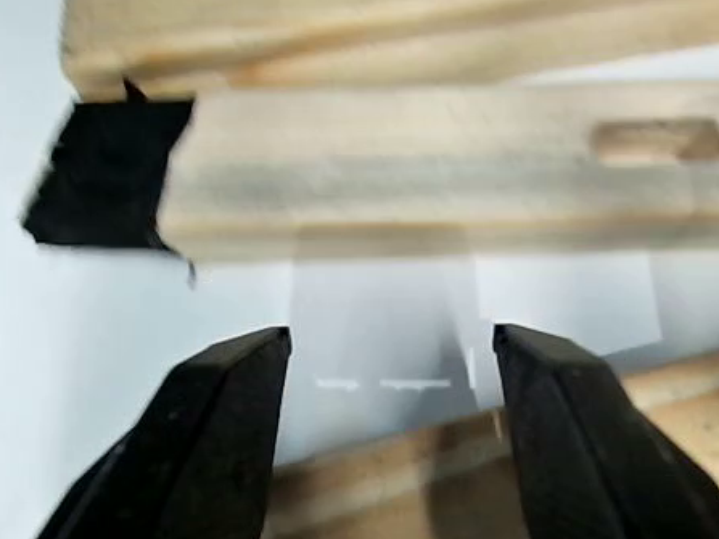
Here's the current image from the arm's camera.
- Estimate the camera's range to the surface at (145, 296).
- Approx. 128 millimetres.
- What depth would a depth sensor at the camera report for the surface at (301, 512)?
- Approx. 96 millimetres.
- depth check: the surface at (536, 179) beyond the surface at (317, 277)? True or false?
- False.
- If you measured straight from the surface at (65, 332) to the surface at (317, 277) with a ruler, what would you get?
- Approx. 62 millimetres.
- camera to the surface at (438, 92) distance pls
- Approx. 117 millimetres.
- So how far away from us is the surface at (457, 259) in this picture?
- Approx. 123 millimetres.
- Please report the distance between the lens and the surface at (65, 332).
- Approx. 126 millimetres.
